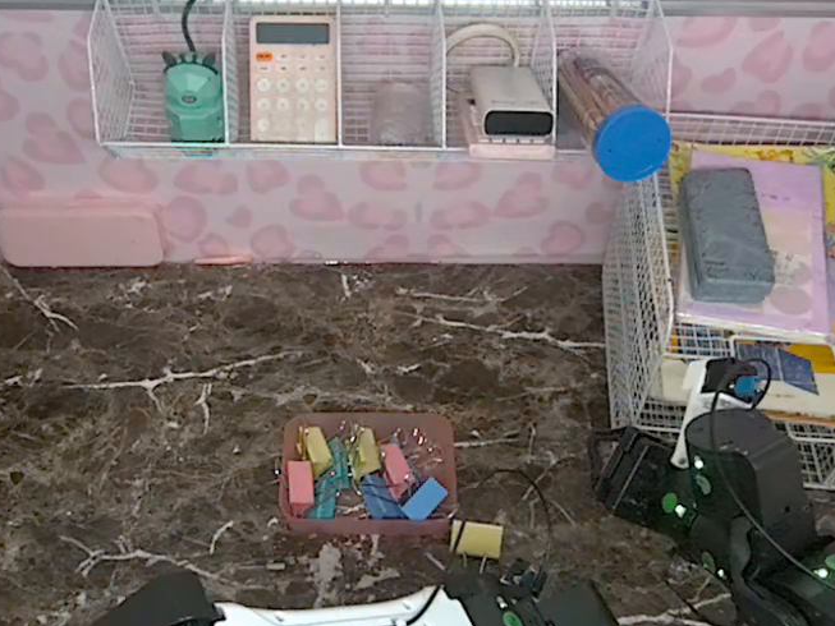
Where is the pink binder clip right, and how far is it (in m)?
(402, 482), 0.973 m
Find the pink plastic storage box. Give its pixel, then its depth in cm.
(292, 521), 98.5 cm
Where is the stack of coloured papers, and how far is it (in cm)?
(829, 280), 90.7 cm
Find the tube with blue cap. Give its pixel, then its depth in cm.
(632, 143), 84.7 cm
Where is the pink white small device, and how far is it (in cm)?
(510, 114), 91.7 cm
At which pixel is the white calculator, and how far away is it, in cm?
(293, 82), 96.9 cm
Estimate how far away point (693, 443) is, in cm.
62.7
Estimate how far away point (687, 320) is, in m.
0.889
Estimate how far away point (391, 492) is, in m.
0.997
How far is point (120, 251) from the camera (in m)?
1.222
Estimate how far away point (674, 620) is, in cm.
92.3
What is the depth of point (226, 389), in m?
1.109
